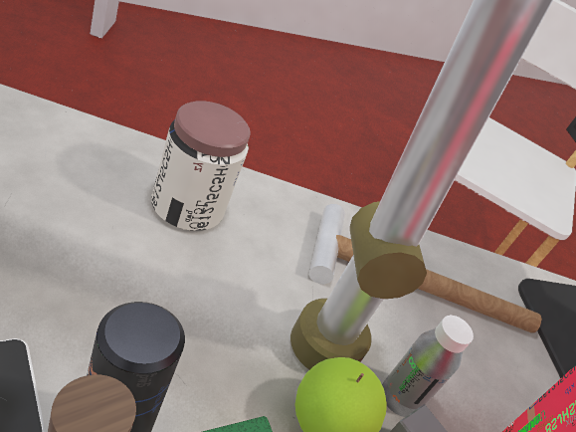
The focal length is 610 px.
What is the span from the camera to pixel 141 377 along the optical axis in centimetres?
36.7

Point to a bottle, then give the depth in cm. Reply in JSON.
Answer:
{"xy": [427, 365], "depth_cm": 51.7}

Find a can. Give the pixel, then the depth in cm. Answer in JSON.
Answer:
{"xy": [139, 359], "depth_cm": 36.6}

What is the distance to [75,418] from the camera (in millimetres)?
229

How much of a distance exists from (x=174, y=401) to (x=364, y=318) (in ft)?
0.569

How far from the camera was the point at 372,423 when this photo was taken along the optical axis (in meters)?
0.478

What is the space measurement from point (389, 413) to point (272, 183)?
12.46 inches

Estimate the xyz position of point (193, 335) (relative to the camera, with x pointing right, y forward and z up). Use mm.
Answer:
(-85, 553, -108)

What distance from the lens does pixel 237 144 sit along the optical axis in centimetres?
58.4

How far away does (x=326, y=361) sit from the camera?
506mm

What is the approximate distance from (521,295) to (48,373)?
55.2 centimetres

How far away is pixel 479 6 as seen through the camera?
0.356 meters

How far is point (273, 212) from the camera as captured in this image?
0.713 meters

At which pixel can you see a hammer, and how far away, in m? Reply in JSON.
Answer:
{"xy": [433, 283], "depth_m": 0.684}

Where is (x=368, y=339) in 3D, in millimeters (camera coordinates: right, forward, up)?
(77, 571, -118)

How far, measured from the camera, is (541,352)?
2.270 feet
